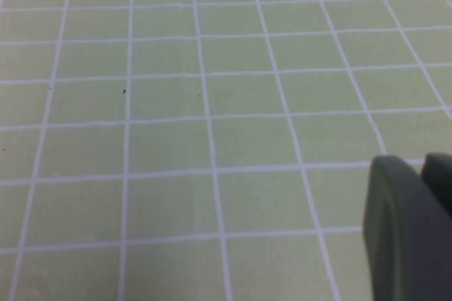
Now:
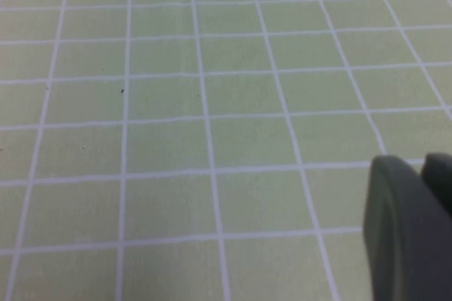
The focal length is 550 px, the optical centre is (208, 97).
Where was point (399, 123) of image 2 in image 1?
[399, 123]
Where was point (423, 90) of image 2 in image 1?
[423, 91]
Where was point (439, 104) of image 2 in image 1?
[439, 104]
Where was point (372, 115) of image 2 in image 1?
[372, 115]
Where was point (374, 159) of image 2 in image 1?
[374, 159]
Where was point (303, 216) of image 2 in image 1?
[304, 216]
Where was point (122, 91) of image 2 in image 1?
[124, 91]
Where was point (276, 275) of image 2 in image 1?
[277, 273]
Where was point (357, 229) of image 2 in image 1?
[358, 229]
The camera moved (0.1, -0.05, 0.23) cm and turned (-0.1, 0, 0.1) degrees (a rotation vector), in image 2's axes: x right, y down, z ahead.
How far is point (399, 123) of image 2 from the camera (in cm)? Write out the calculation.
Same point in image 1: (399, 123)
Lens distortion: small
With the camera's turn undone = (399, 123) rotated by (0.1, 0, -0.1) degrees = (399, 122)
Disparity in y = 122 - 123 = -1 px, too small to triangulate
Depth ≈ 34.0 cm
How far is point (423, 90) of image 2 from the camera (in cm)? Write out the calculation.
Same point in image 1: (423, 91)
Lens distortion: small
With the camera's turn undone = (423, 91) rotated by (0.1, 0, -0.1) degrees = (423, 90)
Disparity in x = 423 - 423 = 0 px, too small to triangulate
Depth ≈ 36.2 cm
